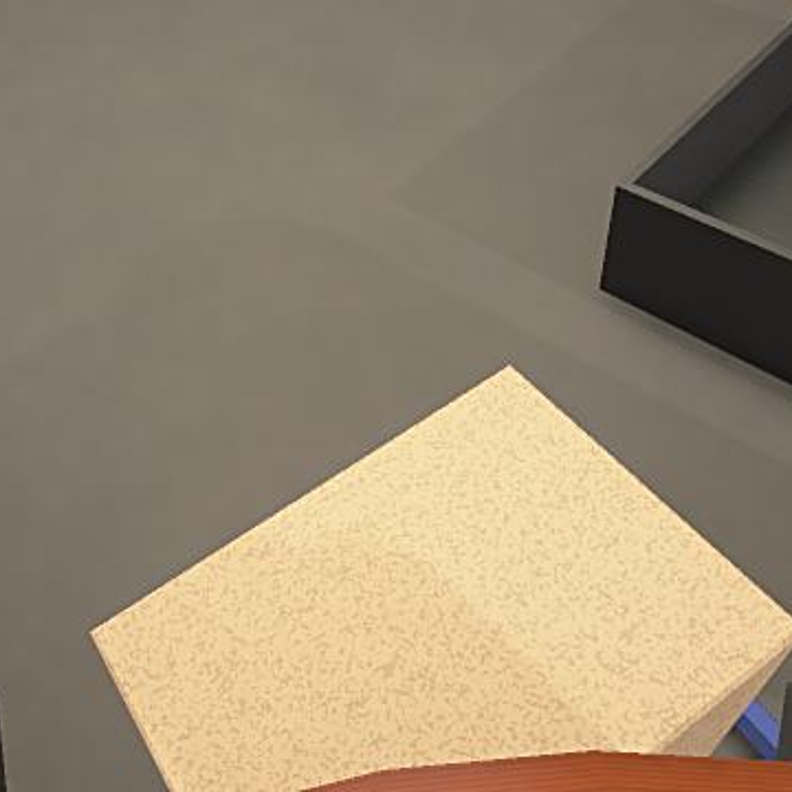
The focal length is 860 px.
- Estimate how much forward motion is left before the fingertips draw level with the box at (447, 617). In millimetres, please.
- Around 38 millimetres forward.
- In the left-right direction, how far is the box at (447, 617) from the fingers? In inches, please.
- My estimate is 0.5 inches right.
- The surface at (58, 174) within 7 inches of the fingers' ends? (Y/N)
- N
